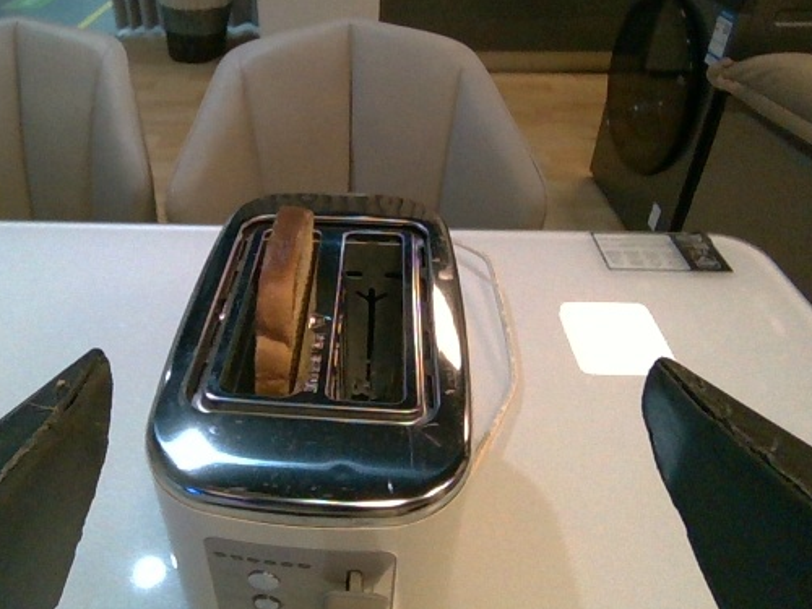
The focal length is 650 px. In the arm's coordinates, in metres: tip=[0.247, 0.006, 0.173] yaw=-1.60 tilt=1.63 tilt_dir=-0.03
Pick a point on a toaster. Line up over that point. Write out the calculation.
Toaster: at (315, 462)
Going straight down, the gripper lands: below the image
Offset right in the image ≈ -0.014 m
Offset up in the image ≈ 0.115 m
Image right, in the arm's axes = (cos(yaw), sin(yaw)) = (cos(-1.60), sin(-1.60)) = (-0.029, -1.000)
Image up, in the arm's axes = (-sin(yaw), cos(yaw)) = (1.000, -0.029)
Move = offset right × image right + offset up × image up = -0.014 × (-0.029, -1.000) + 0.115 × (1.000, -0.029) = (0.115, 0.011) m
New position = tip + move = (0.247, 0.006) + (0.115, 0.011) = (0.362, 0.017) m
Distance to move = √(0.115² + 0.011²) = 0.116 m
Lined up to begin with (within 0.02 m)? 0.116 ≥ 0.02, so no
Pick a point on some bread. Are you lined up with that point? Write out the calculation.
Bread: at (283, 298)
Going straight down, the gripper lands: below the image
Offset right in the image ≈ -0.030 m
Offset up in the image ≈ 0.181 m
Image right, in the arm's axes = (cos(yaw), sin(yaw)) = (cos(-1.60), sin(-1.60)) = (-0.029, -1.000)
Image up, in the arm's axes = (-sin(yaw), cos(yaw)) = (1.000, -0.029)
Move = offset right × image right + offset up × image up = -0.030 × (-0.029, -1.000) + 0.181 × (1.000, -0.029) = (0.182, 0.025) m
New position = tip + move = (0.247, 0.006) + (0.182, 0.025) = (0.429, 0.031) m
Distance to move = √(0.182² + 0.025²) = 0.184 m
Lined up (within 0.02 m)? 0.184 ≥ 0.02, so no
